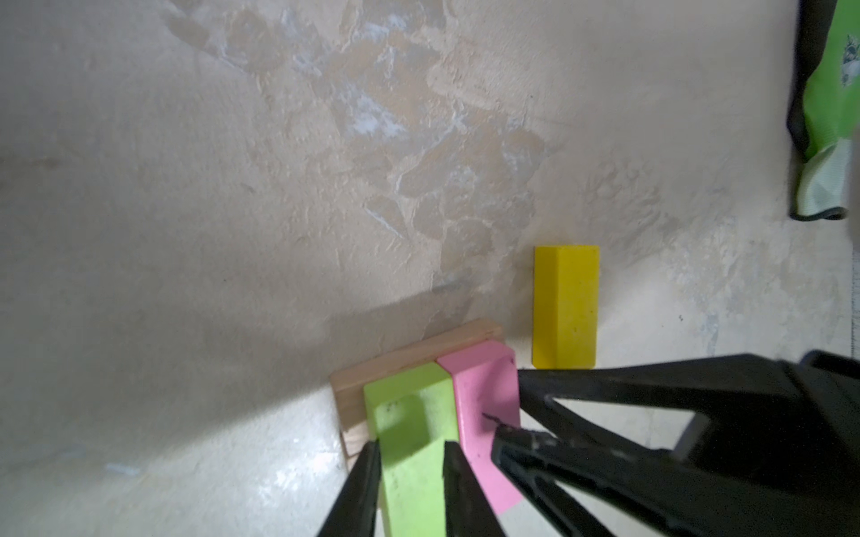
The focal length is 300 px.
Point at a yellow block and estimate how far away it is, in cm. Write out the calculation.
Pixel: (565, 265)
Edge pixels: (533, 306), (597, 308)
Apparent size = √((597 − 533)² + (308 − 306)²) = 64 px
True size ≈ 3.3 cm
Distance from the camera = focal length × true size ÷ apparent size = 300 × 3.3 ÷ 64 = 15.5 cm
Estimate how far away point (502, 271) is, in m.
0.15
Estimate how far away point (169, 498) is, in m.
0.10
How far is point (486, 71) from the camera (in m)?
0.14
